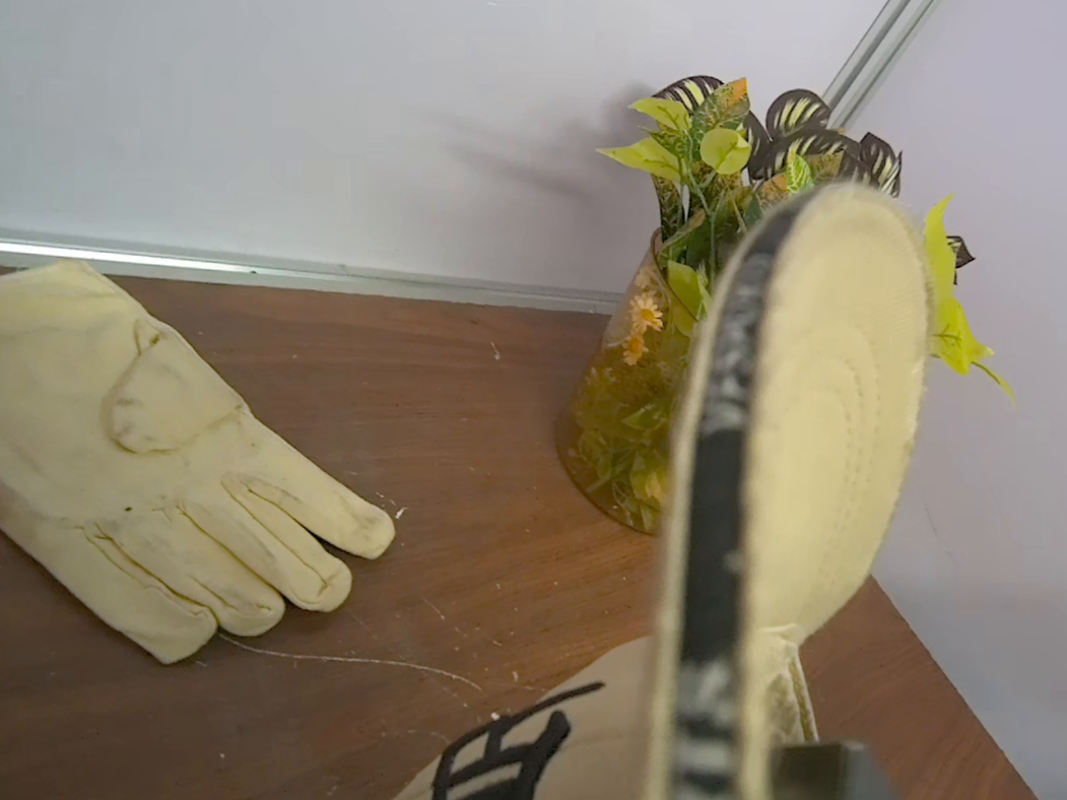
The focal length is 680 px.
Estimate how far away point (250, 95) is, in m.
0.411
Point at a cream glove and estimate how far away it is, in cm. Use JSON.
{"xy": [136, 480], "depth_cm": 33.7}
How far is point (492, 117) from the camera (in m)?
0.500
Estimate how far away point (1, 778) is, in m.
0.254
